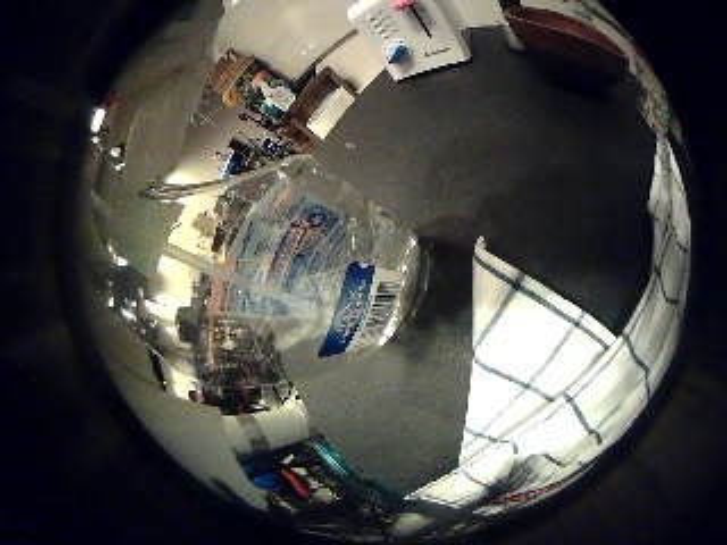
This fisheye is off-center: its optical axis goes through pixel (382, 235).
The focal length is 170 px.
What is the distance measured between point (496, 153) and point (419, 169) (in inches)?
3.27

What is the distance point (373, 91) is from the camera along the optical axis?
0.325 metres

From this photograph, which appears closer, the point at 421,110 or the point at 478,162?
the point at 478,162

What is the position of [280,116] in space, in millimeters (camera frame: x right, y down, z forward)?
(-677, -709, 827)

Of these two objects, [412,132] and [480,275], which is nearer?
[480,275]

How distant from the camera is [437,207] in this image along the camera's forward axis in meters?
0.157

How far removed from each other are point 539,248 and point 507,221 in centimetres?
3.2

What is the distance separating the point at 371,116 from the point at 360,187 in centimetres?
16.3

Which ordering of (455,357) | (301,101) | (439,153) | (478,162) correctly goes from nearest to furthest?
1. (455,357)
2. (478,162)
3. (439,153)
4. (301,101)

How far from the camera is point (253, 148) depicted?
3.006 m

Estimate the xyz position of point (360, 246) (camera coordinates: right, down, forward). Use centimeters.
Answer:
(-1.5, 0.9, 8.9)

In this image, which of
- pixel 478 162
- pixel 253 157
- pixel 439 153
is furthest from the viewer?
pixel 253 157

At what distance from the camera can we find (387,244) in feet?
0.344

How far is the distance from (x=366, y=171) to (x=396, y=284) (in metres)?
0.179

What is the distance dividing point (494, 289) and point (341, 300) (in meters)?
0.085

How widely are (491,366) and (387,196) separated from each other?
187mm

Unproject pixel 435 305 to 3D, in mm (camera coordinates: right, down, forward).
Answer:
(38, 62, 130)

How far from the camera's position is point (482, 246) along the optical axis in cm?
10.4

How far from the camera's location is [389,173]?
0.208m

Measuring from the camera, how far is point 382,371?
0.441 ft

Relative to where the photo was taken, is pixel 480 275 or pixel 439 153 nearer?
pixel 480 275

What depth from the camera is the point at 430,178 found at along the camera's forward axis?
0.172 m

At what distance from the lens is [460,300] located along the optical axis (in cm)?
12.0
